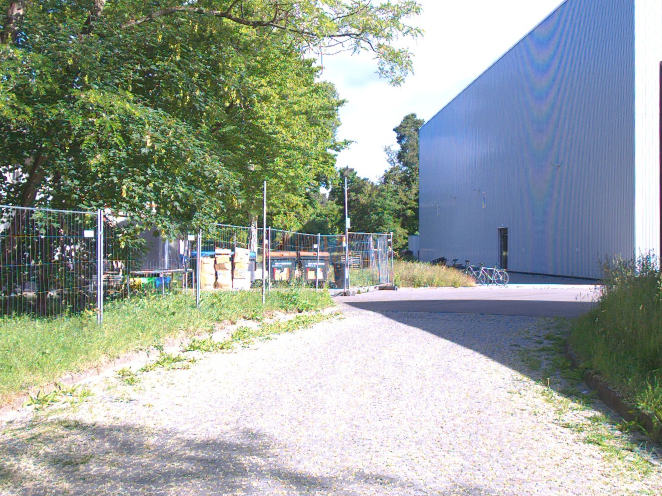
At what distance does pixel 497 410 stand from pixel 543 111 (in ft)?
127

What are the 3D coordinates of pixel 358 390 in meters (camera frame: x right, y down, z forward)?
(0.29, 1.46, 7.84)

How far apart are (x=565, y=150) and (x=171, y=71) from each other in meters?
31.4

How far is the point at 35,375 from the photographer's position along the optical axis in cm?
786

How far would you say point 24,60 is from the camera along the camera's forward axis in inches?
455

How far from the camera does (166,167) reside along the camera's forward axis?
1215 centimetres

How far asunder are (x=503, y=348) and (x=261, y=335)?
4.27 m

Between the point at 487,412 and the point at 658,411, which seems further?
the point at 487,412

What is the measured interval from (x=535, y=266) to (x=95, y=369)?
127 ft

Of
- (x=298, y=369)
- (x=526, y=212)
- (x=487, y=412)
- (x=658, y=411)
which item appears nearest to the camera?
(x=658, y=411)

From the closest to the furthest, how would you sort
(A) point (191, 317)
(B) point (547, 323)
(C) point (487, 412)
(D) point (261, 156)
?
1. (C) point (487, 412)
2. (A) point (191, 317)
3. (B) point (547, 323)
4. (D) point (261, 156)

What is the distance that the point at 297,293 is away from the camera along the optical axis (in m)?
17.7

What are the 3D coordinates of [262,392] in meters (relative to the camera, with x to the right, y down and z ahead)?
(-0.74, 1.48, 7.86)

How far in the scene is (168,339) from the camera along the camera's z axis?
1147 cm

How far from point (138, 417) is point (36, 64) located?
294 inches

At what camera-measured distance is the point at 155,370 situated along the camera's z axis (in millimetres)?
9304

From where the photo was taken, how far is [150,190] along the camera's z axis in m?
11.8

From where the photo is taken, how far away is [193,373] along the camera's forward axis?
29.5 feet

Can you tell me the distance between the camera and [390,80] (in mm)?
15048

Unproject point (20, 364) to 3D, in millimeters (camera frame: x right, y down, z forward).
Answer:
(-3362, 1203, 7823)

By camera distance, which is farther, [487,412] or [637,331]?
[637,331]

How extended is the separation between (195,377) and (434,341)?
185 inches
